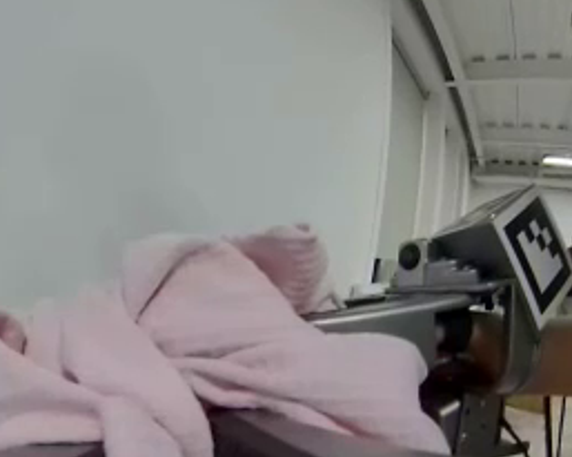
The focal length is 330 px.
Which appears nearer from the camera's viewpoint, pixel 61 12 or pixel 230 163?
pixel 61 12

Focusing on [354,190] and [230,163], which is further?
[354,190]

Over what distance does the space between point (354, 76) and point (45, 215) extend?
1.213m

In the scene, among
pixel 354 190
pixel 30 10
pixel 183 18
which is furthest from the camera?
pixel 354 190

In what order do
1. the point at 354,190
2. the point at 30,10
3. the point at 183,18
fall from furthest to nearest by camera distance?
the point at 354,190 → the point at 183,18 → the point at 30,10

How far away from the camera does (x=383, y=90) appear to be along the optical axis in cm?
152.8

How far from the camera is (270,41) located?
0.916 m

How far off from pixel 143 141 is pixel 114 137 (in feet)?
0.214

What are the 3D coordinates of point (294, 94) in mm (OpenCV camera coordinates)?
(40, -398, 1016)

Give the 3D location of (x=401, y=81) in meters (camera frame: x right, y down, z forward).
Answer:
(0.779, -0.936, 2.211)

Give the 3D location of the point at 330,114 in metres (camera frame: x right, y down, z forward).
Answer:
(0.161, -0.383, 1.178)

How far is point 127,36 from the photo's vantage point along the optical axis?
1.863ft

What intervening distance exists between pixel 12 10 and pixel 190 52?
1.258 ft

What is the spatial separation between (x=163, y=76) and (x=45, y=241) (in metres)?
0.418

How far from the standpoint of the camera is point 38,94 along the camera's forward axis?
44.2cm

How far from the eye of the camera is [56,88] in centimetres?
46.6

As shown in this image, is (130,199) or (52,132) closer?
(52,132)

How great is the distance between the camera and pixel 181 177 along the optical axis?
70.1 centimetres

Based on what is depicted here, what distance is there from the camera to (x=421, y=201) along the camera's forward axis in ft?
8.896

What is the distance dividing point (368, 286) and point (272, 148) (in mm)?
859

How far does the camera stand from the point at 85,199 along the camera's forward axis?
1.735ft

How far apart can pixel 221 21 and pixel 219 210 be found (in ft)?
1.538

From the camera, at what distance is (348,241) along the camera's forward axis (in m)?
1.349
